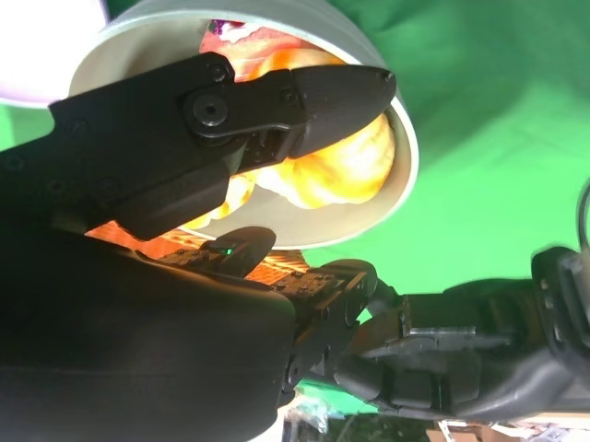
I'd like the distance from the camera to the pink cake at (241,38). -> 20.7 cm
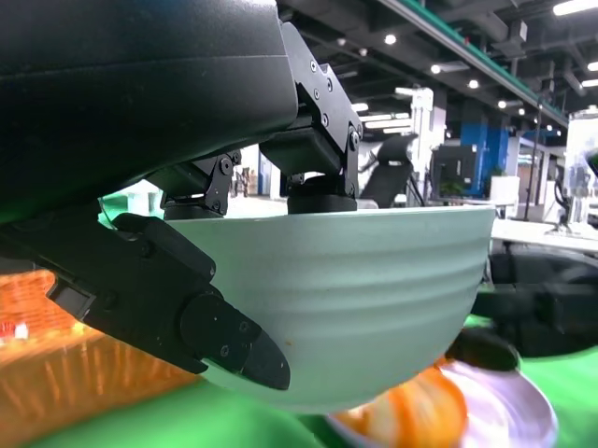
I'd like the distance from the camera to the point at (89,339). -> 26.6 cm
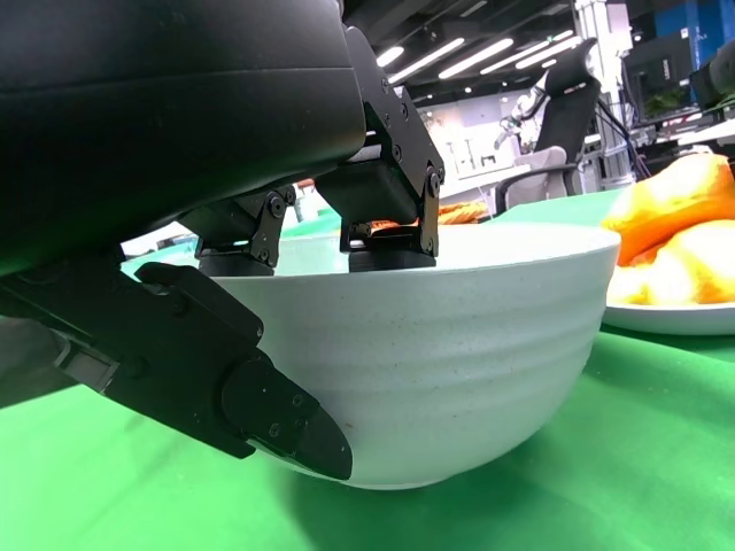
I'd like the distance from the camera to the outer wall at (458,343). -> 10.2 cm
